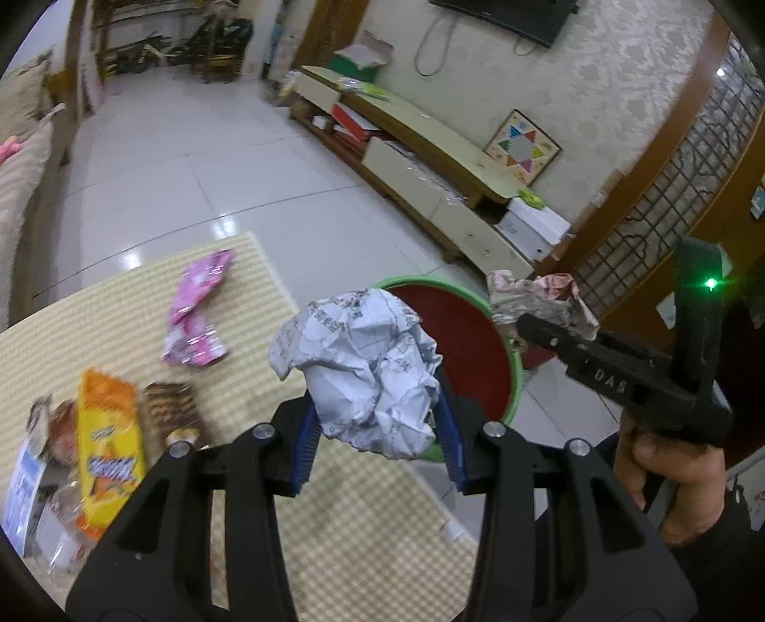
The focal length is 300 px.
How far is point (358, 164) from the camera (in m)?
1.436
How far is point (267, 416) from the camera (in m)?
0.251
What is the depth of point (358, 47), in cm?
142.5
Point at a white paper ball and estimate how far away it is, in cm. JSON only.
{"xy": [368, 373], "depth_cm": 9.8}
